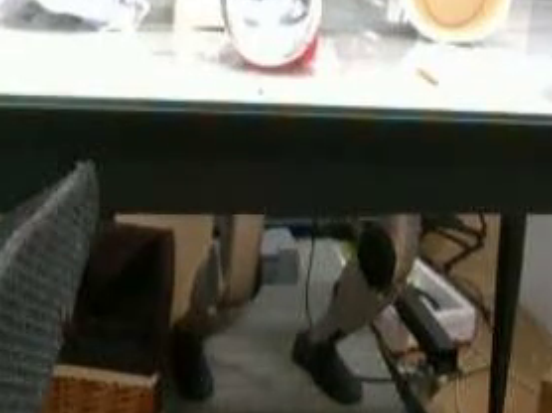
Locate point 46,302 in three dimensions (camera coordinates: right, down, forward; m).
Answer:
(-0.036, 0.011, 0.103)

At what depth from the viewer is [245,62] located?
37.5 cm

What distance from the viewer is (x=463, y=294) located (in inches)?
81.76

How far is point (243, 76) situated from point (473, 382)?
1.49 metres

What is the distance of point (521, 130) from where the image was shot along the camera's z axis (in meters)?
0.33

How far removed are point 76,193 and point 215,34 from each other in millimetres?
354

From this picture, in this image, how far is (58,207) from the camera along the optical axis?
0.352ft

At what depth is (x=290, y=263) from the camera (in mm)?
1816

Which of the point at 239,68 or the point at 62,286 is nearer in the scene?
the point at 62,286

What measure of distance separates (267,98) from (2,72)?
12.9 cm

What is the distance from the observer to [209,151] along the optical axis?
0.31 meters

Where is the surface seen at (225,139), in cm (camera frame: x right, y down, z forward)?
(-2.3, -2.4, 30.7)

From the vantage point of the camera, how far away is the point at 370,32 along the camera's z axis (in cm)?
50.4

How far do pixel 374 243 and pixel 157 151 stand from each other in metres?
0.97

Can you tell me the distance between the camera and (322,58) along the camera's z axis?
0.40 m

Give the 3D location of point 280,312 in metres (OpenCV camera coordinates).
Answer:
(0.016, 0.205, 1.675)

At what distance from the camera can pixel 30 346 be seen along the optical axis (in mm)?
97

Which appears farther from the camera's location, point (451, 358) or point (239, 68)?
point (451, 358)

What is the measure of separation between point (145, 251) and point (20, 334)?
1340 mm

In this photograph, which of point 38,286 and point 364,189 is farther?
point 364,189

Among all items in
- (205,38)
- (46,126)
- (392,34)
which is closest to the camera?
(46,126)

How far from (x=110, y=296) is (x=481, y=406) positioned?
917 mm

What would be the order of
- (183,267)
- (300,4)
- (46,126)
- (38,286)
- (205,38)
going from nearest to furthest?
(38,286)
(46,126)
(300,4)
(205,38)
(183,267)
